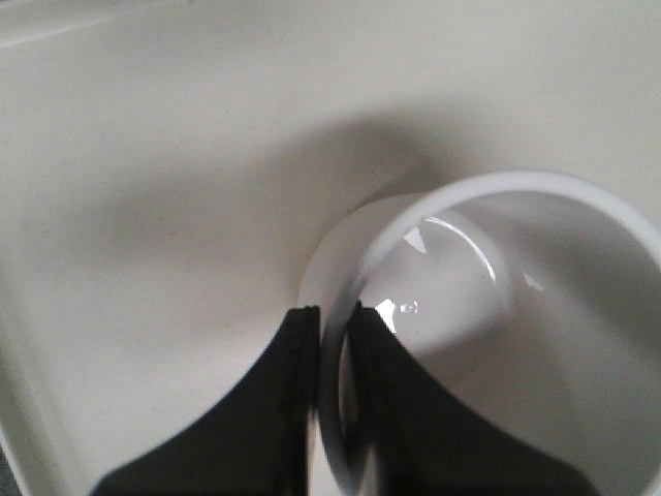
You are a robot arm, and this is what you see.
* **lens-to-surface at <336, 48> distance (centimetres):** 19.0
* **depth reading for the surface at <285, 374> (centimetres):** 8.7
* **the surface at <401, 361> observed depth (centimetres):** 9.2
* **the surface at <146, 78> observed depth (centimetres):** 17.7
